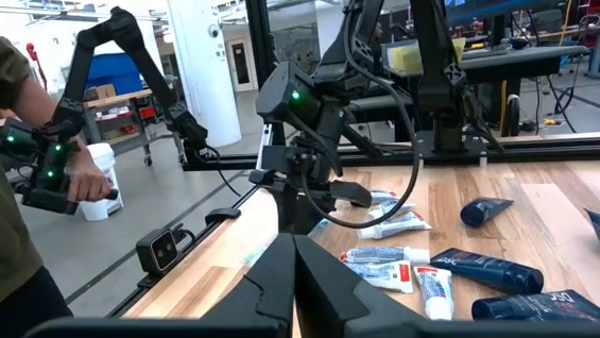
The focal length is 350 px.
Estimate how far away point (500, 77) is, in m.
1.025
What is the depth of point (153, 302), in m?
0.410
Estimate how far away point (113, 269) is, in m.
2.223
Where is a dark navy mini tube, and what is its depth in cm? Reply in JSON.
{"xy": [511, 277], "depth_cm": 32.5}
